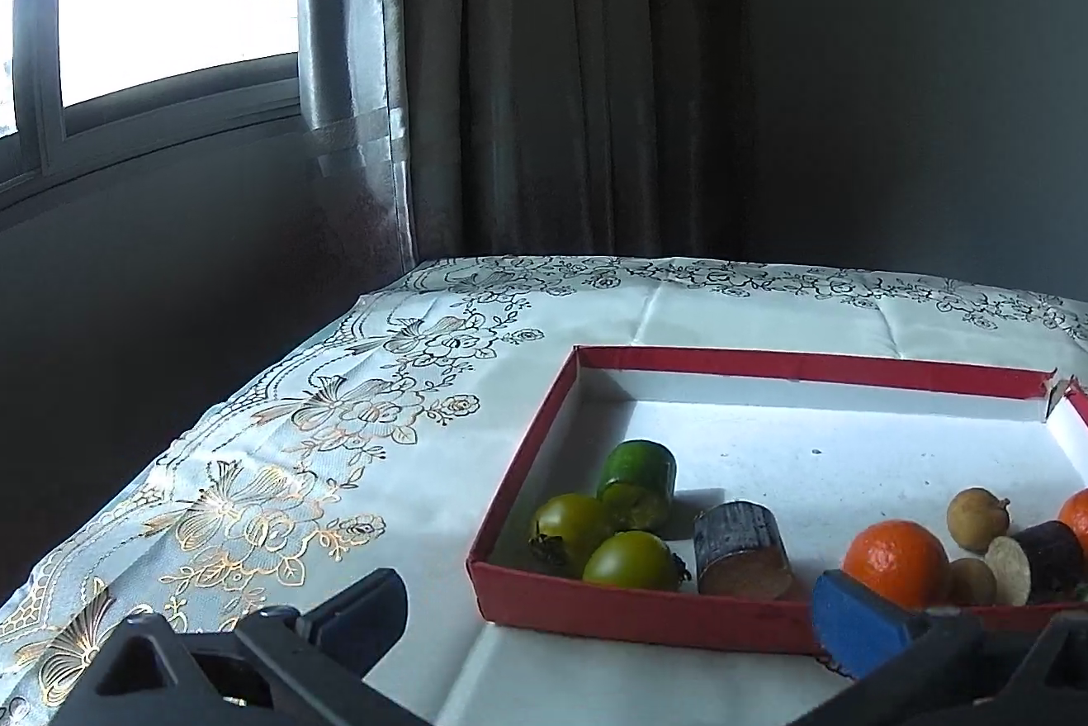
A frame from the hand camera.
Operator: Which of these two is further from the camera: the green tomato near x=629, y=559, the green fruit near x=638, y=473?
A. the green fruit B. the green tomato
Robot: A
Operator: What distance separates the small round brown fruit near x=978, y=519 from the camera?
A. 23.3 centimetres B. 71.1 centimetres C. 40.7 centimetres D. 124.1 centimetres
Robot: A
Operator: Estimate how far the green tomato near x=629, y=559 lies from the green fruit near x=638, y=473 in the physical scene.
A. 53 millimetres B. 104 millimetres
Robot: A
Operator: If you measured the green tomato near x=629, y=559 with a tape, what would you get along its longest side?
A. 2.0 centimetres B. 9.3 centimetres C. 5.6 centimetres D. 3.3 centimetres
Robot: D
